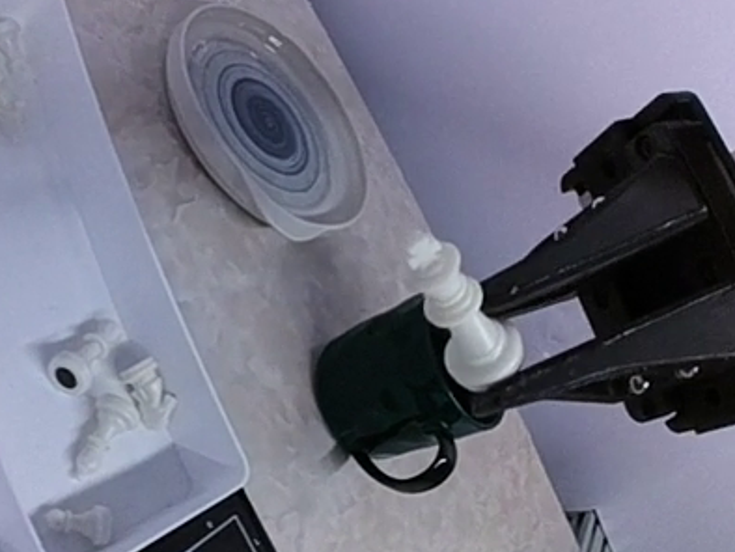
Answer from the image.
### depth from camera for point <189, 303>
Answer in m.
0.334 m

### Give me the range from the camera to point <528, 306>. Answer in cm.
16.1 cm

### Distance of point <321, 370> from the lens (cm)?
39.2 cm

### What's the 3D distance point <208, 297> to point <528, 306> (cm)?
22.5 cm

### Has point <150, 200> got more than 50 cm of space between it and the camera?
No

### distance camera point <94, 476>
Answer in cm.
24.1 cm

